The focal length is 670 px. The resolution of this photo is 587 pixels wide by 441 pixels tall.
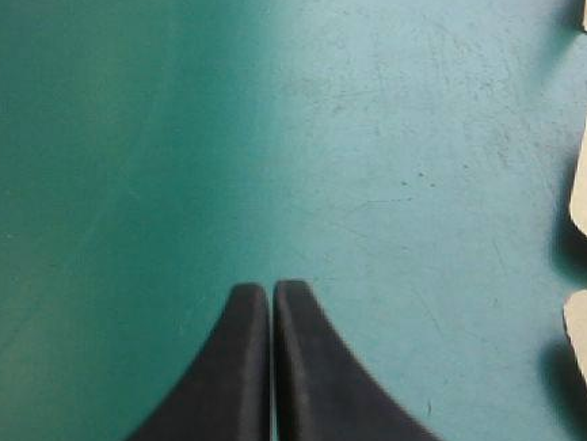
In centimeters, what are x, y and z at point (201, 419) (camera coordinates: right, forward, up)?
(-1.0, 7.8, -2.2)

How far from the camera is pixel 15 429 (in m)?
0.286

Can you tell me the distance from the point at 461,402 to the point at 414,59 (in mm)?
273

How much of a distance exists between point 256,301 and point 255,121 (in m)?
0.334

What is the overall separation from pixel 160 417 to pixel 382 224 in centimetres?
30.5

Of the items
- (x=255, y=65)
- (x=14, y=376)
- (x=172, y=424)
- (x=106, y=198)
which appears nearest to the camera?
(x=172, y=424)

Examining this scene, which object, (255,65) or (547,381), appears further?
(255,65)

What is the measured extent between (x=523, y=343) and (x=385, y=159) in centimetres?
13.7

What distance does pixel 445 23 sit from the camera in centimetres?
53.0

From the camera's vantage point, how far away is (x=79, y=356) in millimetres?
310

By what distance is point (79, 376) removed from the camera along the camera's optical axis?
0.303 metres

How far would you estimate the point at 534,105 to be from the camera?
0.460m

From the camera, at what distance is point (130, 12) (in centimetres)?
52.1

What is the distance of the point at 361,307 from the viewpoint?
0.337 meters

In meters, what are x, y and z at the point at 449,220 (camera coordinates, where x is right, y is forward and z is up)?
(0.087, 0.380, 0.000)

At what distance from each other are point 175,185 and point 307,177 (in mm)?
78

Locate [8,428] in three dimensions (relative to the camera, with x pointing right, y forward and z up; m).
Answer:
(-0.119, 0.286, -0.086)

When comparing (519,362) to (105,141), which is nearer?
(519,362)

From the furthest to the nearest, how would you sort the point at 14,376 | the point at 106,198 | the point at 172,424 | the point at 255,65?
the point at 255,65 > the point at 106,198 > the point at 14,376 > the point at 172,424

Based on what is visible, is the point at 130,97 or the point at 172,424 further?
the point at 130,97

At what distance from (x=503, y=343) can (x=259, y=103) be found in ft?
0.714

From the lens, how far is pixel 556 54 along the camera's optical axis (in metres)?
0.505

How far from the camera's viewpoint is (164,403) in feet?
0.268
